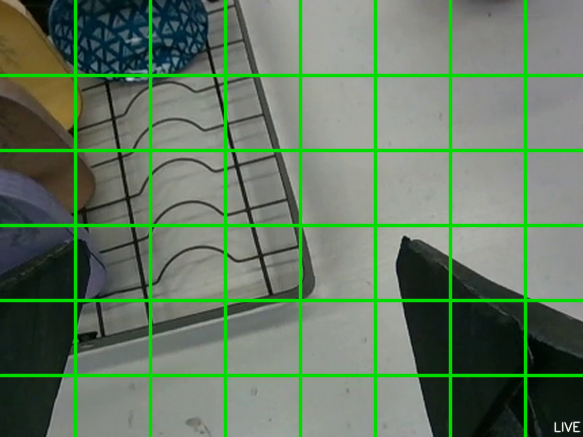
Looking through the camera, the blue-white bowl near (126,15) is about 42.7 centimeters away.
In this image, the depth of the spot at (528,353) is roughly 8.2 centimeters.
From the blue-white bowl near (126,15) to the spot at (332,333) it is 30.5 centimeters.
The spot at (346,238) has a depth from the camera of 39.5 centimeters.
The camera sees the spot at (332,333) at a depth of 38.1 centimeters.
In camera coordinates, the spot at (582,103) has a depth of 39.2 centimeters.
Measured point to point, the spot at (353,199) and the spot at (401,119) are 7.3 centimeters apart.
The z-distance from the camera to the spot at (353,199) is 40.1 centimeters.
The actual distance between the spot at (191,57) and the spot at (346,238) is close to 19.7 centimeters.
